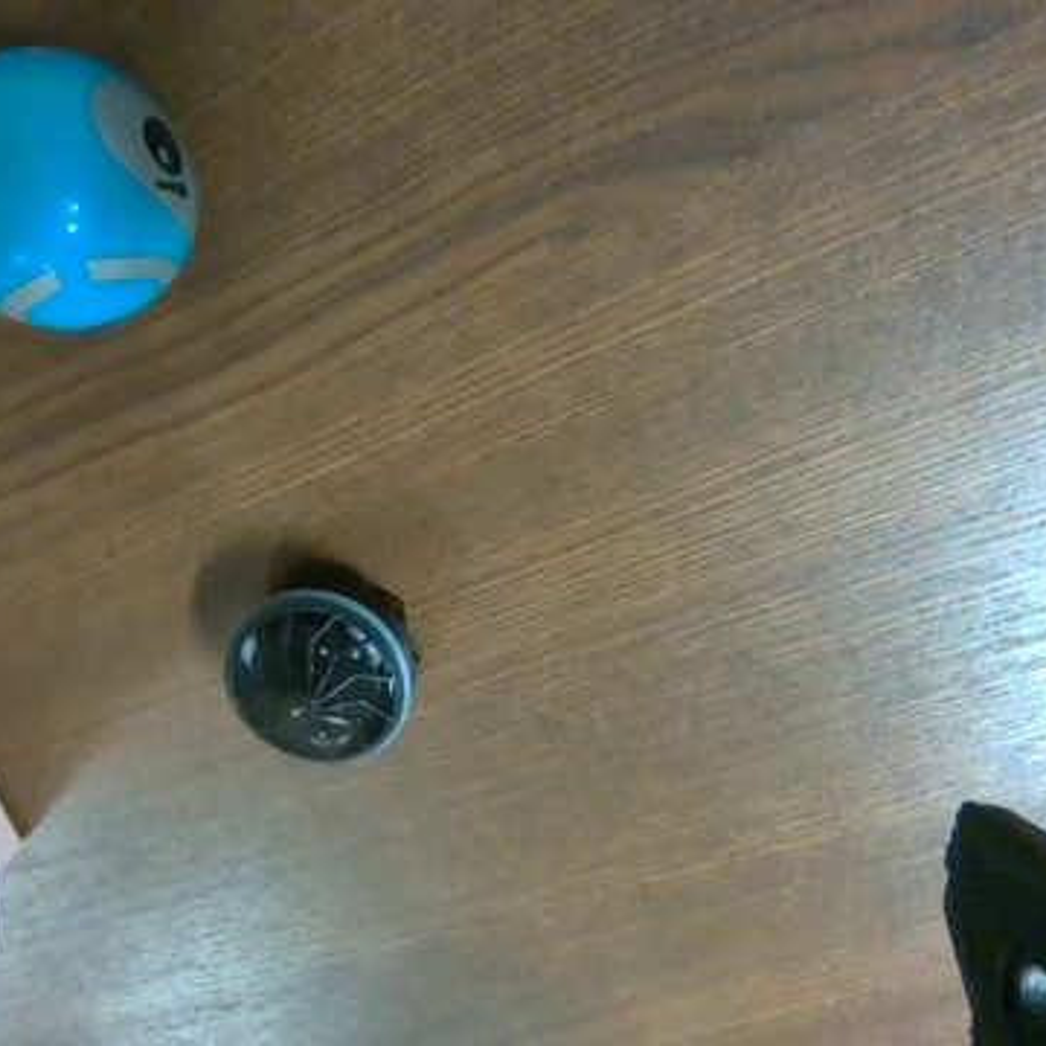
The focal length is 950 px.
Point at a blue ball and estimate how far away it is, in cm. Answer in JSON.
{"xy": [53, 184], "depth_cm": 19.0}
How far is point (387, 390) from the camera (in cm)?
25.0
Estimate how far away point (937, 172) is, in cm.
21.5
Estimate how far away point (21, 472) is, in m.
0.275
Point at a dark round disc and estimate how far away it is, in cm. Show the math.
Location: (318, 658)
Edges: (225, 675), (411, 675)
Size in the image = 411 - 225 = 186 px
Actual size ~ 5.2 cm
Depth = focal length * actual size / size in the image = 950 * 5.2 / 186 = 26.6 cm
